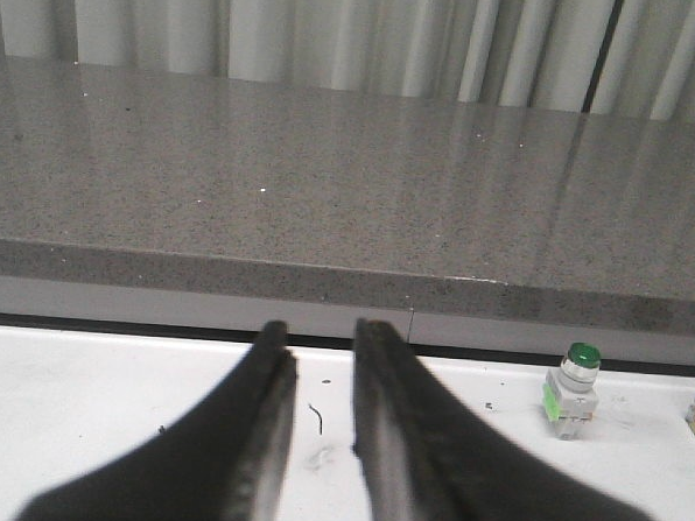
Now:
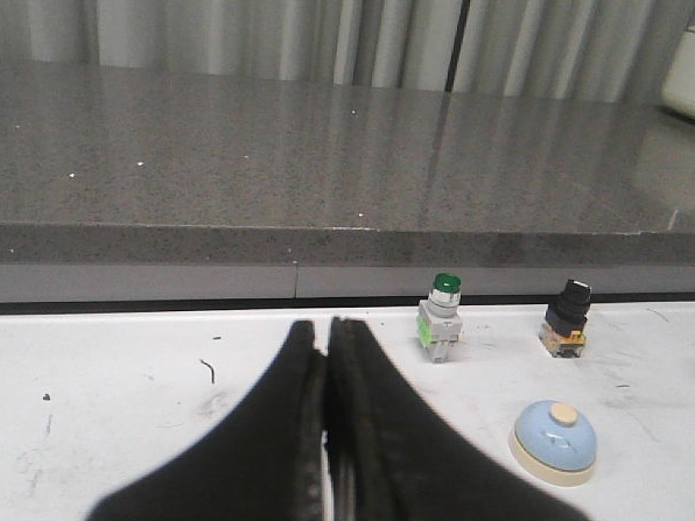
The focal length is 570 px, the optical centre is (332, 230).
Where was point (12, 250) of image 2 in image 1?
[140, 276]
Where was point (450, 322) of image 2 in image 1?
[584, 398]
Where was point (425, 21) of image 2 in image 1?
[564, 37]
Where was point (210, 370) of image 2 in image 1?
[318, 417]
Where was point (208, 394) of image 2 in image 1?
[315, 446]
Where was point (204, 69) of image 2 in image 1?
[327, 83]
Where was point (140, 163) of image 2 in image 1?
[262, 190]
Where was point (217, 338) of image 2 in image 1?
[327, 382]
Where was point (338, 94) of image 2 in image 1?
[463, 114]
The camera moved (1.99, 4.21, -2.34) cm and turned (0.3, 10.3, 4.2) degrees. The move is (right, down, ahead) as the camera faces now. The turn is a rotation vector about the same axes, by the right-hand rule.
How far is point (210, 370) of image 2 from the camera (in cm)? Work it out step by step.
Match in image 1: (318, 417)
Lens distortion: small
Corrected for the turn = (318, 417) rotated by (-0.3, -10.3, -4.2) degrees = (228, 428)
Shift in y = 428 − 370 = 58 px
Pixels from centre = 428 − 230 = 198 px
Depth = (focal length × move down − pixels from centre × move ahead) / shift = (570 × 4.21 − 198 × (-2.34)) / 58 = (2399.7 − (-463.32)) / 58 = 2863.02 / 58 = 49.4 cm
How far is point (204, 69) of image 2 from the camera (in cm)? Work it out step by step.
Match in image 1: (327, 83)
Lens distortion: small
Corrected for the turn = (327, 83) rotated by (-0.3, -10.3, -4.2) degrees = (212, 88)
Shift in y = 88 − 69 = 19 px
Pixels from centre = 88 − 230 = -142 px
Depth = (focal length × move down − pixels from centre × move ahead) / shift = (570 × 4.21 − (-142) × (-2.34)) / 19 = (2399.7 − 332.28) / 19 = 2067.42 / 19 = 108.8 cm
